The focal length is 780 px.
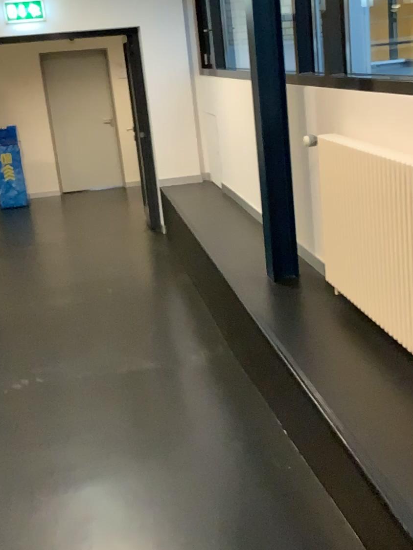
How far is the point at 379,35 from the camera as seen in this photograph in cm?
417

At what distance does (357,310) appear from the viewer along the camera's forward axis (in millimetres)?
3619

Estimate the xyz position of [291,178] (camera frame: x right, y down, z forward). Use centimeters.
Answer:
(47, -53, 432)

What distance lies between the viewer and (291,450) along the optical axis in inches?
128

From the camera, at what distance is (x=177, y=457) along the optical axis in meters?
3.37

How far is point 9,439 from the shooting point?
3.77 metres

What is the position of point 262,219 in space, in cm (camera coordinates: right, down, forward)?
(32, -32, 443)

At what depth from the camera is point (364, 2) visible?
3.88 m

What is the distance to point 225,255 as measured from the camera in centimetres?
484

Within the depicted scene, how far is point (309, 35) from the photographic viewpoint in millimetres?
3927

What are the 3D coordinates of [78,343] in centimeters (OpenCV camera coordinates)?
(-81, 44, 505)

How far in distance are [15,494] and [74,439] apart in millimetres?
503

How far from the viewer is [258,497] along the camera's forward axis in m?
2.94
